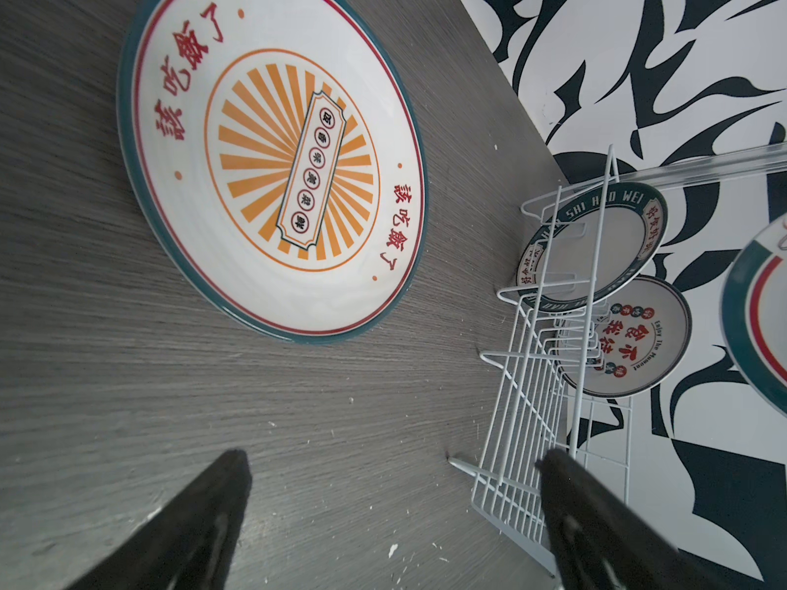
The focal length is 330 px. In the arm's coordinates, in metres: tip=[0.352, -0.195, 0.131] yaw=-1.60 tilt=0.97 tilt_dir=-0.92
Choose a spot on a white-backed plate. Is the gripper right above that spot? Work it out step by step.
White-backed plate: at (268, 132)
Spot straight below the gripper: (215, 400)
Offset right in the image ~ 0.021 m
Offset up in the image ~ 0.140 m
Image right, in the arm's axes = (cos(yaw), sin(yaw)) = (cos(-1.60), sin(-1.60)) = (-0.029, -1.000)
Image up, in the arm's axes = (-sin(yaw), cos(yaw)) = (1.000, -0.029)
Move = offset right * image right + offset up * image up = 0.021 * (-0.029, -1.000) + 0.140 * (1.000, -0.029) = (0.139, -0.025) m
Target = tip + move = (0.352, -0.195) + (0.139, -0.025) = (0.491, -0.220) m
Length of the move = sqrt(0.139**2 + (-0.025)**2) = 0.141 m
Lined up (within 0.02 m)? 0.141 >= 0.02, so no
